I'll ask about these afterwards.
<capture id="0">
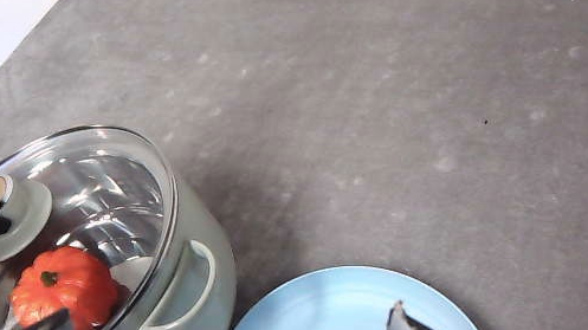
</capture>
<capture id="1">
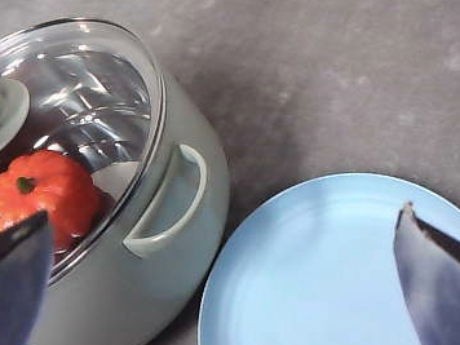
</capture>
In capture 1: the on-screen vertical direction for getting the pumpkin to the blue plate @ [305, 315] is down
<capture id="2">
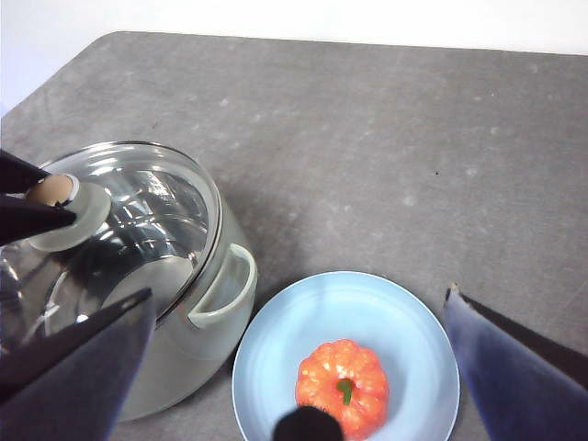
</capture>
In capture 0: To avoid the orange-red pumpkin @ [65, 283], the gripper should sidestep right.
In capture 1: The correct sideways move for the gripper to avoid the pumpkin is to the right.
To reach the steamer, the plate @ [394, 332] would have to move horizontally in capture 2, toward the left.
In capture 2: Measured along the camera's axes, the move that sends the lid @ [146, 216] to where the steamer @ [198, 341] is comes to 8.8 cm to the right, 10.3 cm down and 12.1 cm back.
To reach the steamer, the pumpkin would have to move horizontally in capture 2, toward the left.
